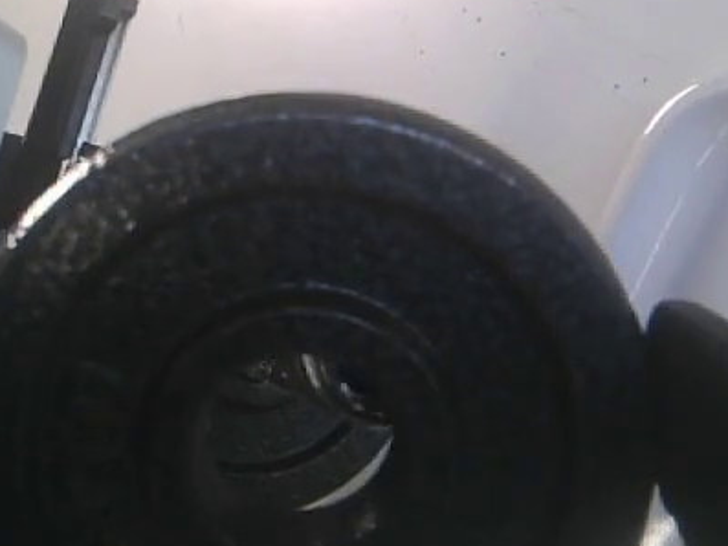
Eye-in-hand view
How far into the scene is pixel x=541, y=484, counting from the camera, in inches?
approx. 4.1 inches
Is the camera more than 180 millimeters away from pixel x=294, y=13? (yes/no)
yes
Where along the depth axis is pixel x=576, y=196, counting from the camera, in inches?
approx. 10.8 inches
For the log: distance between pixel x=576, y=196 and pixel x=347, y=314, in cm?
approx. 19.0 centimeters
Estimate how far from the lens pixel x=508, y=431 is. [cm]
approx. 10.3 centimeters
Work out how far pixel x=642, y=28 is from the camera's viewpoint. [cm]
approx. 26.0 centimeters
